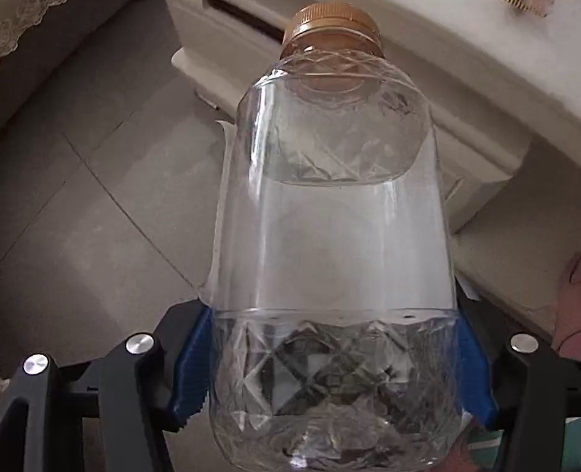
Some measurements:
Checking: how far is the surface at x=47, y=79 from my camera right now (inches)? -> around 30.5 inches
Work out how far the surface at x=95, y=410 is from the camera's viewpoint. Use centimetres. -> around 6.8 centimetres
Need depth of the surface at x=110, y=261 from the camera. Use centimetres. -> around 63.2 centimetres
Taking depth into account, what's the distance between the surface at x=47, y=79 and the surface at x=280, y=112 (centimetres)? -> around 99.3 centimetres
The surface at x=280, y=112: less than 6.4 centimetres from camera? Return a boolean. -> false
